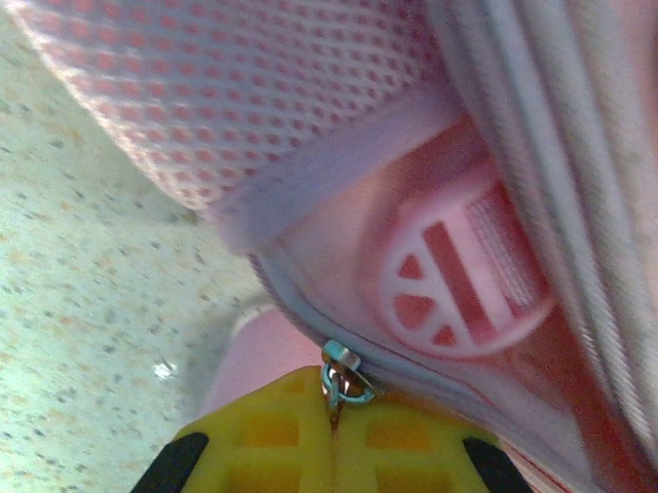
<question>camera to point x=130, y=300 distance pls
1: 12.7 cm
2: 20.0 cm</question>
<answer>1</answer>
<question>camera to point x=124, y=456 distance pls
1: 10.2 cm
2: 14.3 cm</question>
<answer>2</answer>
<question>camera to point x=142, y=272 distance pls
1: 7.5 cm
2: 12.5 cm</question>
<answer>2</answer>
